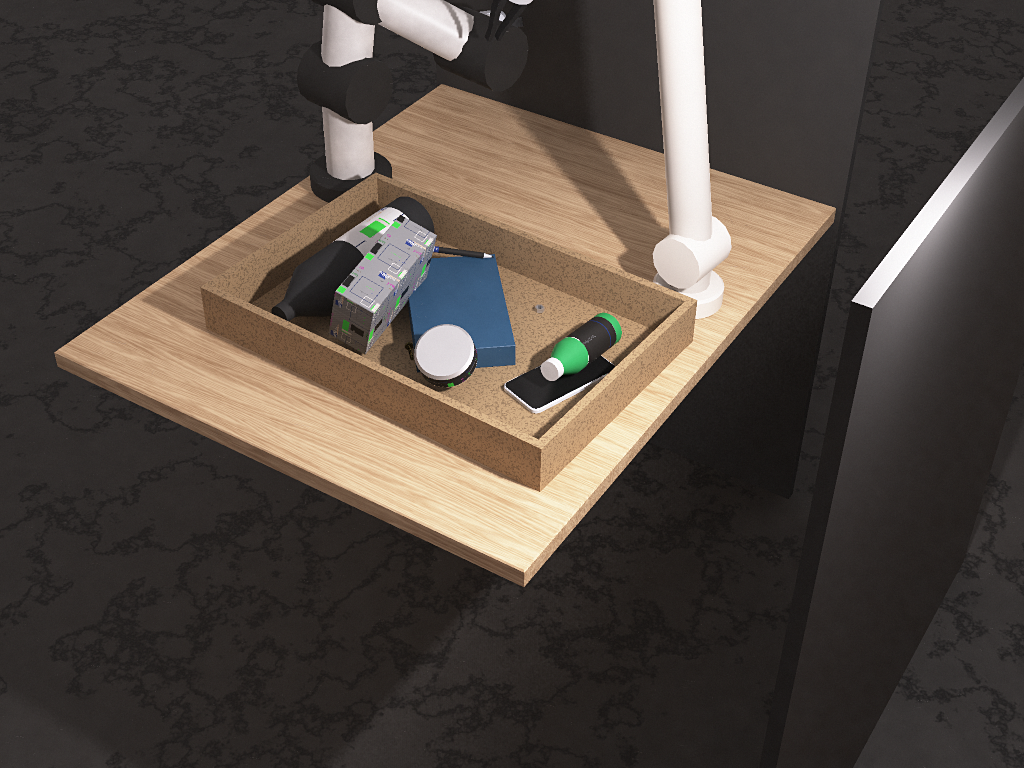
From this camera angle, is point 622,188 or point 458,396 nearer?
point 458,396

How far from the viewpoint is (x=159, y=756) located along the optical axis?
2.354m

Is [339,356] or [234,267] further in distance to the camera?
[234,267]

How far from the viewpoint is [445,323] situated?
2.095 meters

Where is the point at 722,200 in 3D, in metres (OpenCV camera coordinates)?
(0.356, -0.310, 2.440)

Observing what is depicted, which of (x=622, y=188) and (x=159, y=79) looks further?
(x=159, y=79)

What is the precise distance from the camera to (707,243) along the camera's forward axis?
2120 millimetres

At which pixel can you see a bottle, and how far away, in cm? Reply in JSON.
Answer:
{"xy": [582, 346], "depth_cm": 202.1}

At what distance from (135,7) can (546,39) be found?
241.0cm

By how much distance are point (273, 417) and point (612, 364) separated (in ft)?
1.592

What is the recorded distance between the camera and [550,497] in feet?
6.141

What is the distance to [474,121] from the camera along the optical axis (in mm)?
2640

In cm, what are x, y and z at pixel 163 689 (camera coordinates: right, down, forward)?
(-59.4, 52.0, 246.0)

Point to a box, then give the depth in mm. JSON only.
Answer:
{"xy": [465, 306], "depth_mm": 2128}

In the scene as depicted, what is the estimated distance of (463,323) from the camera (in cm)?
209.6

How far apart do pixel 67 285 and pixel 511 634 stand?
4.852 ft

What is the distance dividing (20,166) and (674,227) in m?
2.290

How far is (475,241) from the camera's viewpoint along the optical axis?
227.8 cm

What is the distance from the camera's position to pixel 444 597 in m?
2.631
